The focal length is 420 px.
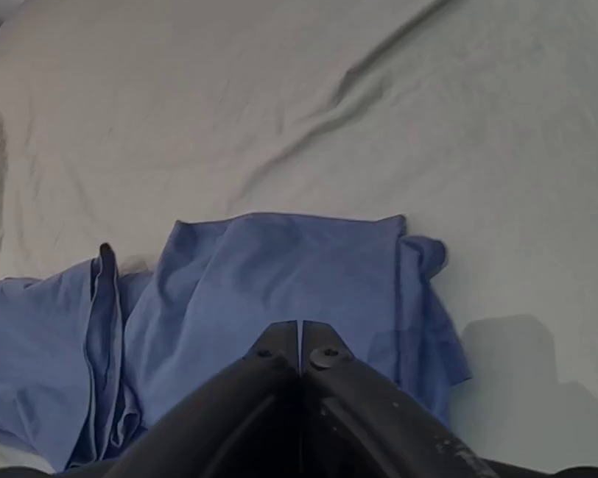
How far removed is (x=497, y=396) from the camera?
0.686ft

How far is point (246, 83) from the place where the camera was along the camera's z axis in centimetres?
41.0

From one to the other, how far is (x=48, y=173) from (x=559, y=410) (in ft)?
1.861

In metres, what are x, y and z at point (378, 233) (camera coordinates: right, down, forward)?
(0.048, -0.003, 0.255)

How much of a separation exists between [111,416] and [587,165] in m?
0.365

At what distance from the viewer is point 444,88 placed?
315mm

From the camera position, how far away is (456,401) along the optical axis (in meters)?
0.217

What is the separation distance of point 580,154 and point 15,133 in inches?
30.01

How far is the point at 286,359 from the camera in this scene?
9.3cm

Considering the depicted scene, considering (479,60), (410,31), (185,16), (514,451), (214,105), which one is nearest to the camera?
(514,451)

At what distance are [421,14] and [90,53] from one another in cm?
56.6

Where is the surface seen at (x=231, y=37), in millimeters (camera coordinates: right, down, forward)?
(-85, -244, 468)

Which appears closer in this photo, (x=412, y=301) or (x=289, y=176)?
(x=412, y=301)

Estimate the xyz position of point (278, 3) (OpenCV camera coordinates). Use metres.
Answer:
(-0.027, -0.298, 0.472)

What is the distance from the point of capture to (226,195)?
34.6cm

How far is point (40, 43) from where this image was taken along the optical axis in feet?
2.639

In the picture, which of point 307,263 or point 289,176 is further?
point 289,176

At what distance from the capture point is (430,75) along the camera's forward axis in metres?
0.328

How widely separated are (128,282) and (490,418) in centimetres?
27.3

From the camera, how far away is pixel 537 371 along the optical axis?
20.6cm

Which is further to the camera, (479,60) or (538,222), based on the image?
(479,60)

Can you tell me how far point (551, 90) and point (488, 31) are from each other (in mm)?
96

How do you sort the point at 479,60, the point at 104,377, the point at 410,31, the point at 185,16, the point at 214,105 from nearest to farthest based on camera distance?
the point at 104,377 < the point at 479,60 < the point at 410,31 < the point at 214,105 < the point at 185,16
